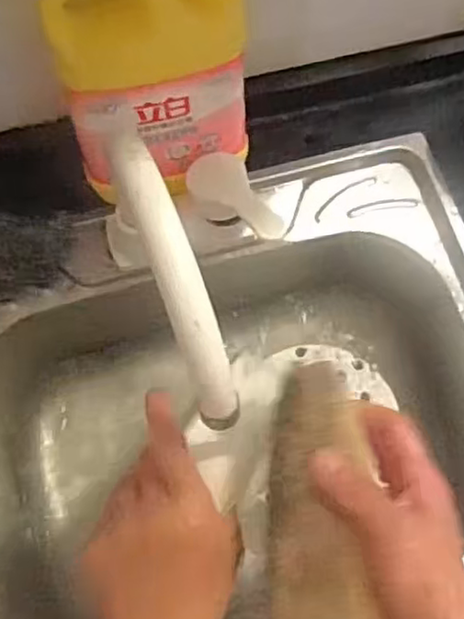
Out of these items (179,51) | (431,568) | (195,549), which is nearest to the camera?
(431,568)

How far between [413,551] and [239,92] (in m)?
0.372

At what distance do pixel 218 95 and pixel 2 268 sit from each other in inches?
9.49

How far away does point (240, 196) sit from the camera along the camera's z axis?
20.73 inches

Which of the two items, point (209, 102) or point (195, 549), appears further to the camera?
point (209, 102)

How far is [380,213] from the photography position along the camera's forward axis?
640 mm

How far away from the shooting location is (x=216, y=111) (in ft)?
1.769

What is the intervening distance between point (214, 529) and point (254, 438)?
0.244ft

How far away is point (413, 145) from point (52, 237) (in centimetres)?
35.6

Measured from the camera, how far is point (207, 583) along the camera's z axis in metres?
0.388

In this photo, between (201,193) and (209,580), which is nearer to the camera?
(209,580)

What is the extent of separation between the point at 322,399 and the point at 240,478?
0.095 m

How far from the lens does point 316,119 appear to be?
26.65 inches

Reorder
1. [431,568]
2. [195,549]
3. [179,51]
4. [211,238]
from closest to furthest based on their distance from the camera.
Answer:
[431,568]
[195,549]
[179,51]
[211,238]

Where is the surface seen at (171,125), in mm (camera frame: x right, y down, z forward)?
(-48, -149, 531)

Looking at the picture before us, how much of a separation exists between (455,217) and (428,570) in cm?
38.5

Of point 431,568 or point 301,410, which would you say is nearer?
point 431,568

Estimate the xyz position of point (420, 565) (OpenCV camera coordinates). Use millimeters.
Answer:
(95, 128, 335)

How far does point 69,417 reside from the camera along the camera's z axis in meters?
0.718

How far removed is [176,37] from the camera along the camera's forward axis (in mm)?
481

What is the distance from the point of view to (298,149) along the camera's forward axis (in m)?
0.679

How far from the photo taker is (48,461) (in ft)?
2.322

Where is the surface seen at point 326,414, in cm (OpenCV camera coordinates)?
(5.5, 6.0, 38.3)
